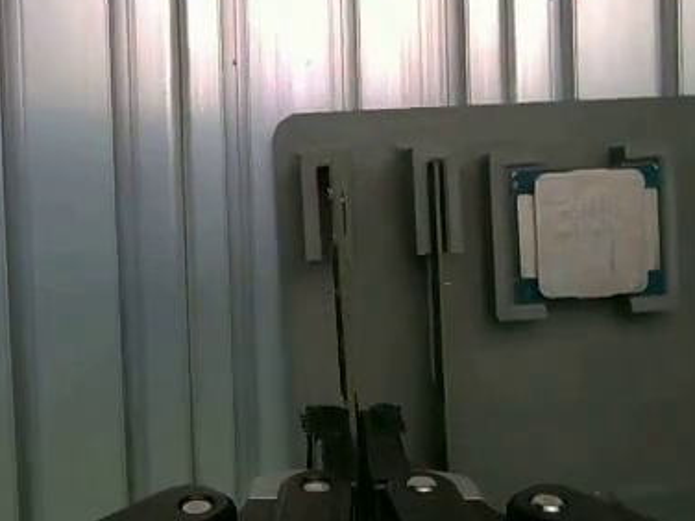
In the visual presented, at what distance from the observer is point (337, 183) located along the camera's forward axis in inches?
9.10

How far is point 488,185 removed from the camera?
25.1 cm

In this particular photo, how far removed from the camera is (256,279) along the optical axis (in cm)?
26.1

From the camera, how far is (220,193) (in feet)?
0.846

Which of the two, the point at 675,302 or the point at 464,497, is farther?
the point at 675,302

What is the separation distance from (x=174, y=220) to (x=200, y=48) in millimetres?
62

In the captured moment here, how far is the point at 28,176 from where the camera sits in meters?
0.252

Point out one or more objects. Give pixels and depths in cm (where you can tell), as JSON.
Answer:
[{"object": "tray", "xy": [599, 399], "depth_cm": 26.8}, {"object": "ram", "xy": [341, 309]}, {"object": "square processor chip", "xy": [590, 230], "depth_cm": 24.8}]

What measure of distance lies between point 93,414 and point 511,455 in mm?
150

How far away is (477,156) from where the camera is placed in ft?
0.841

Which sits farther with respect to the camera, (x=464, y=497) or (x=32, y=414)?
(x=32, y=414)

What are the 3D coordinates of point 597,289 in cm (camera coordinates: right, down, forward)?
(8.4, 0.9, 25.0)

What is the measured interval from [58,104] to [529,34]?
17.1 cm

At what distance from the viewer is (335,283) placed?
241 millimetres

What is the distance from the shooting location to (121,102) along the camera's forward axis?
25.4 cm

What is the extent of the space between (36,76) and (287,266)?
11.2 cm

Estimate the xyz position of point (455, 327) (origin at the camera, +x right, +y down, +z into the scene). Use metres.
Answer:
(0.038, 0.023, 0.261)
